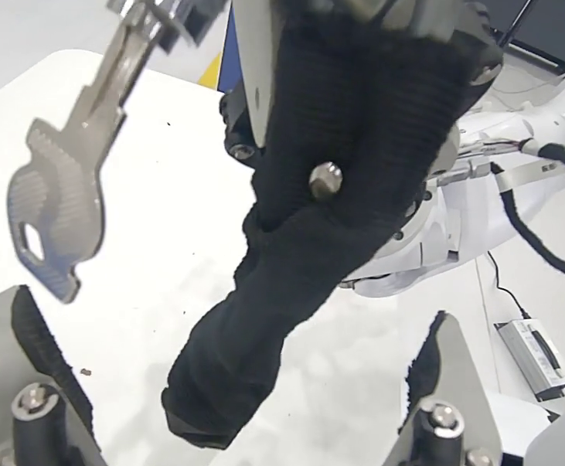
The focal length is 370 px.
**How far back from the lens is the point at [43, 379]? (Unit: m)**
about 0.078 m

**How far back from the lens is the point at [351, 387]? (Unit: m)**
about 0.350 m

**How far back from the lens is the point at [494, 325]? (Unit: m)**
about 1.369 m

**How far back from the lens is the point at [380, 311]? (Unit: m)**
about 0.430 m

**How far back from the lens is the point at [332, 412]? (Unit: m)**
about 0.325 m

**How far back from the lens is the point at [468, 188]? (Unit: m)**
about 0.264 m

